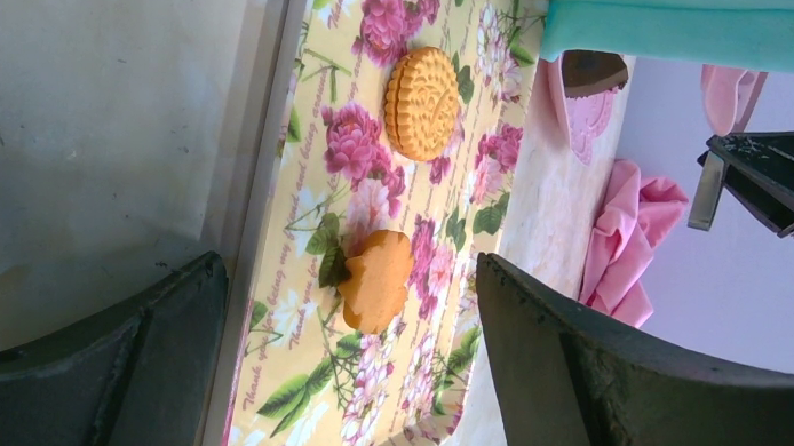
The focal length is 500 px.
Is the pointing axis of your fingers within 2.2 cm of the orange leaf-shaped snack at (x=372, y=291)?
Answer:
nope
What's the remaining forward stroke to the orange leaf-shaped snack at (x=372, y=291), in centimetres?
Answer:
Something like 1.6 cm.
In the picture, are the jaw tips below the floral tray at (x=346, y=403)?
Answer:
Nope.
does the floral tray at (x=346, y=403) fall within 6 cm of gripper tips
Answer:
nope
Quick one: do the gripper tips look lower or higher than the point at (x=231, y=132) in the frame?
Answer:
The gripper tips are lower in the frame.
